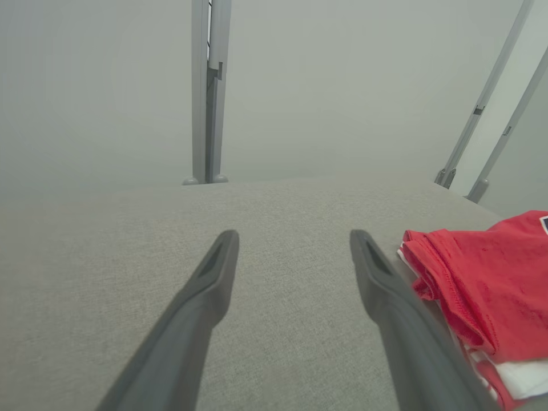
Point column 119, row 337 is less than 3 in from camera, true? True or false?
false

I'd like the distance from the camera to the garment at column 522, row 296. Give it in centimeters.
21.0 cm

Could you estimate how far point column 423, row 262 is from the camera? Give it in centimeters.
25.2 cm

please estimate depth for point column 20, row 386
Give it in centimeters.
15.5 cm

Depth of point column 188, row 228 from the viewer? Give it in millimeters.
302 mm

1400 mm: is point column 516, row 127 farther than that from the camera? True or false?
false

